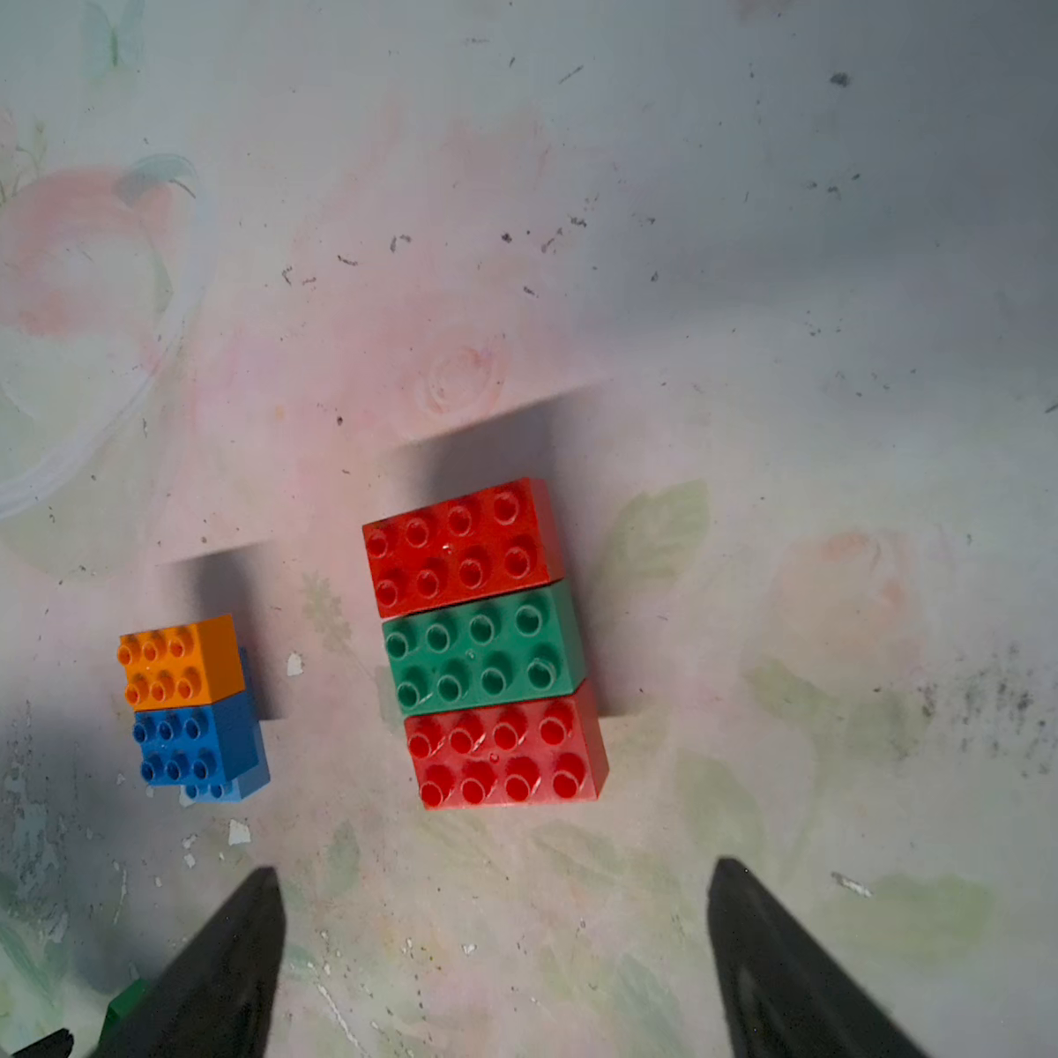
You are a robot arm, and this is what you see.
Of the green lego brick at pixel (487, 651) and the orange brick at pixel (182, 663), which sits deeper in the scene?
The orange brick.
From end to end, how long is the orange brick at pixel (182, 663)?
Approx. 5.1 cm.
